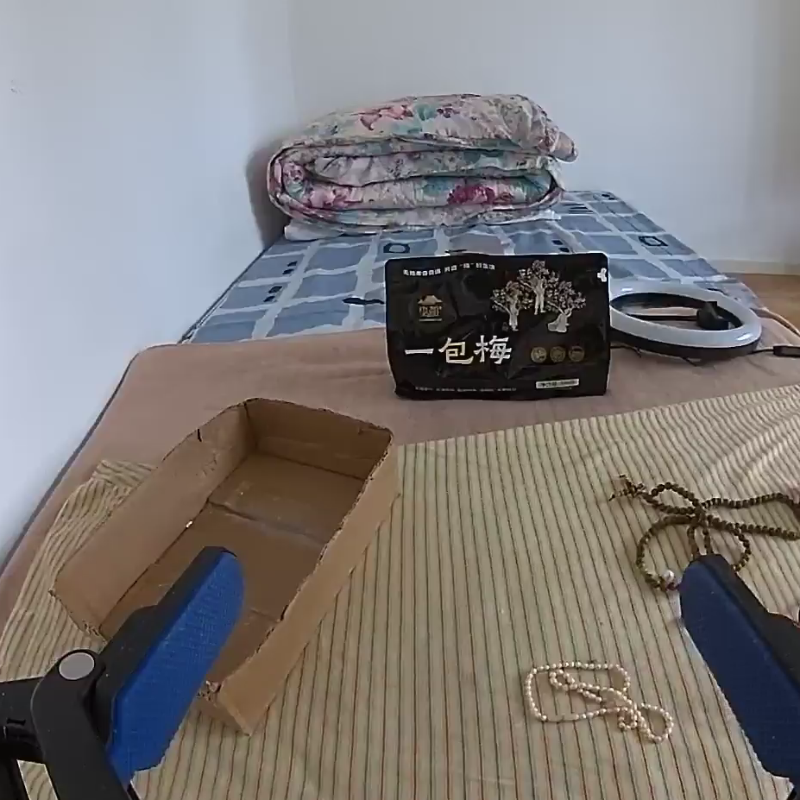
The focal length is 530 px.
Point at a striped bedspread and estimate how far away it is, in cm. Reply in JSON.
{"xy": [400, 752], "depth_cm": 26.3}
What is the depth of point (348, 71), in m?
1.431
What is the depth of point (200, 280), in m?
0.903
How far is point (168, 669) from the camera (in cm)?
7.4
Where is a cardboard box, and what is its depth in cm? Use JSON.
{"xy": [284, 484], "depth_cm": 45.4}
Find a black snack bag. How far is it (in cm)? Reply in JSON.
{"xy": [514, 328], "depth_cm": 55.5}
